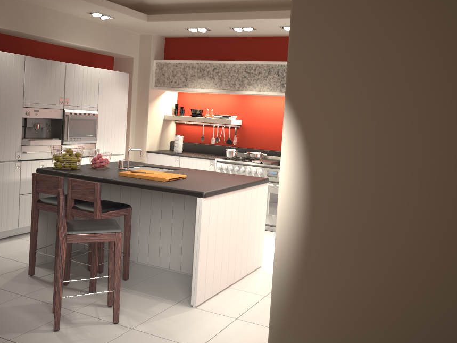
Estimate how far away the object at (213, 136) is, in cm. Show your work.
Opposite edges: (214, 124), (214, 144)
Real size ~ 36.6 cm
Size in pixels = 144 - 124 = 20 px
Focal length ~ 470 px
Distance = focal length * real size / size in pixels = 470 * 36.6 / 20 = 860.1 cm
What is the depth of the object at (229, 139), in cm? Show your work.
Opposite edges: (229, 126), (229, 144)
Real size ~ 31.5 cm
Size in pixels = 144 - 126 = 18 px
Distance = focal length * real size / size in pixels = 470 * 31.5 / 18 = 822.5 cm
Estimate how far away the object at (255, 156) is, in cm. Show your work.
Opposite edges: (246, 155), (265, 155)
Real size ~ 32.4 cm
Size in pixels = 265 - 246 = 19 px
Distance = focal length * real size / size in pixels = 470 * 32.4 / 19 = 801.5 cm
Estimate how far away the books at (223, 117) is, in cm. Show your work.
Opposite edges: (213, 117), (236, 117)
Real size ~ 39.4 cm
Size in pixels = 236 - 213 = 23 px
Distance = focal length * real size / size in pixels = 470 * 39.4 / 23 = 805.1 cm
